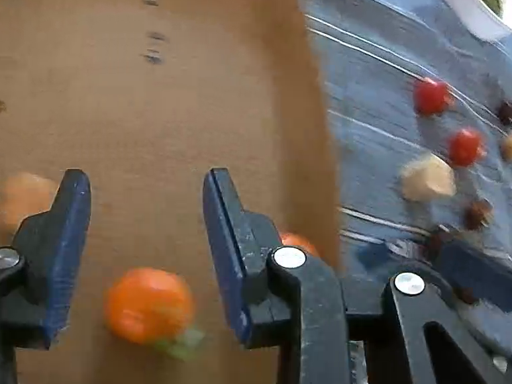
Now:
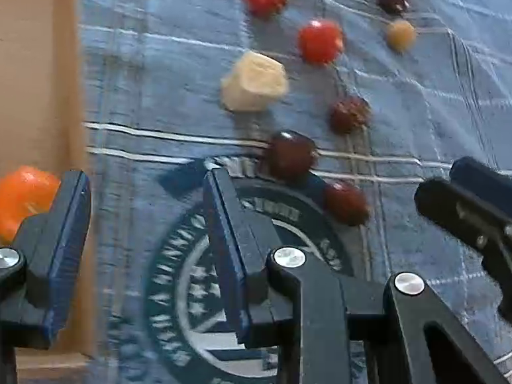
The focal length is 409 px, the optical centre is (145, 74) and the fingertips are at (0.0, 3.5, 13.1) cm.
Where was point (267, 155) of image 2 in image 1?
[428, 242]
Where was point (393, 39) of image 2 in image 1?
[506, 149]
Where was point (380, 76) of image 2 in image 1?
[495, 181]
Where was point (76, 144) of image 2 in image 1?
[327, 223]
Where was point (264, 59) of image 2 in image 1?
[439, 160]
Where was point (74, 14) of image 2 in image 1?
[320, 95]
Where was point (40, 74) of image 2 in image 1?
[272, 142]
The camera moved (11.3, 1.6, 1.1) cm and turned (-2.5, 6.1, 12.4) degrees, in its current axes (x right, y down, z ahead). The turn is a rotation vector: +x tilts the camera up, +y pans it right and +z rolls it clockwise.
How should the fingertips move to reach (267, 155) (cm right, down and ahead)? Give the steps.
Match in image 1: (428, 242)
Lens distortion: too large to triangulate
Depth by eye ≈ 21.3 cm
Right of the camera ≈ 6.7 cm
Down from the camera ≈ 4.4 cm
Offset = (right, down, depth) − fingertips = (6.7, 4.4, 21.3) − (0.0, 3.5, 13.1) = (6.7, 0.9, 8.2) cm
Is that point where the fingertips would close? no
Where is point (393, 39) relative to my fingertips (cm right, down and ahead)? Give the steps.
Match in image 1: (506, 149)
Lens distortion: too large to triangulate
Depth by eye ≈ 29.2 cm
Right of the camera ≈ 20.5 cm
Down from the camera ≈ -2.9 cm
Offset = (right, down, depth) − fingertips = (20.5, -2.9, 29.2) − (0.0, 3.5, 13.1) = (20.5, -6.4, 16.1) cm
Is that point where the fingertips would close? no
